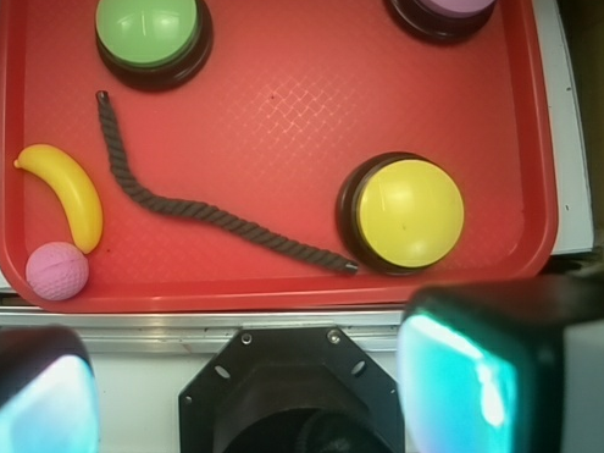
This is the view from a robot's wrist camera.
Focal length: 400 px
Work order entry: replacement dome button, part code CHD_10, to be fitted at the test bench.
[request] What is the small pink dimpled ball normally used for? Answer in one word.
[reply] Golf
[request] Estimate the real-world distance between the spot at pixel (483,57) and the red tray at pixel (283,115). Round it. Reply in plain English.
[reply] Best guess: 16 cm.
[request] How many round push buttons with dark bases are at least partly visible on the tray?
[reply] Three buttons
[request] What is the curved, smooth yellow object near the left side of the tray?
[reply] It is a toy banana.
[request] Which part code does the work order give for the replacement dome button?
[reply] The part code for the replacement dome button is CHD_10.
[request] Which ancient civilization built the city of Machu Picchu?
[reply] The Inca
